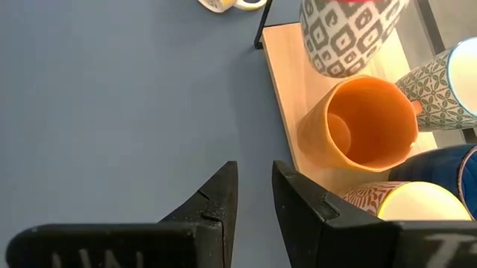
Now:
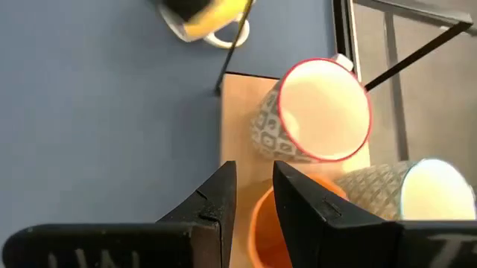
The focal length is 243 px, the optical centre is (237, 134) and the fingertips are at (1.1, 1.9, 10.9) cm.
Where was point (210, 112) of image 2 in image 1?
[256, 67]
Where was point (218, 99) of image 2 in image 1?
[261, 52]
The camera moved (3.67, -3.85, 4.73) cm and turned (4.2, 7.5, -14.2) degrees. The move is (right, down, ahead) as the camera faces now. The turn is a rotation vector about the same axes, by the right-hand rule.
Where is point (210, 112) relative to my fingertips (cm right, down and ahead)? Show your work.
In image 1: (256, 67)
Lens distortion: small
Corrected for the turn = (256, 67) rotated by (-4.2, -7.5, 14.2) degrees = (238, 89)
Shift in x = 238 - 210 = 28 px
Pixels from centre = 238 - 237 = 1 px
Depth = (focal length * move right - pixels from centre * move ahead) / shift = (243 * 3.67 - 1 * 4.73) / 28 = (891.81 - 4.73) / 28 = 887.08 / 28 = 31.7 cm
Right of the camera = (x - centre x) * depth / focal length = (210 - 237) * 31.7 / 243 = -3.5 cm
Down from the camera = (y - centre y) * depth / focal length = (112 - 134) * 31.7 / 243 = -2.9 cm
From the fingertips = (right, down, depth) - fingertips = (-3.5, -2.9, 31.7) - (1.1, 1.9, 10.9) = (-4.6, -4.8, 20.8) cm
Between the fingers? no
